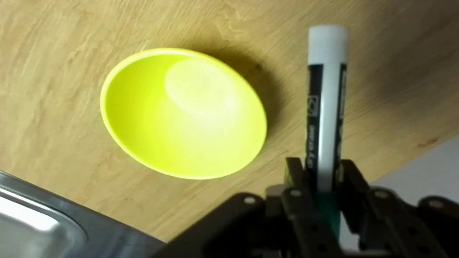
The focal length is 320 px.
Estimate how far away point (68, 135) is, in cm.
45.5
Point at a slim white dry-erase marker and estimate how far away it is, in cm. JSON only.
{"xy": [328, 101], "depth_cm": 14.0}
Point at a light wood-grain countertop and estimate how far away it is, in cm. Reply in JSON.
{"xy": [36, 79], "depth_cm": 39.4}
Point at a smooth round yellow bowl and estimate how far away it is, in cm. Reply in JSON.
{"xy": [147, 113], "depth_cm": 37.4}
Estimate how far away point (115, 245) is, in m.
0.65
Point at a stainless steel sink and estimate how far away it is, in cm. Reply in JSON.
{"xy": [10, 242], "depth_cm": 67.4}
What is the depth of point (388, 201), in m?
0.12
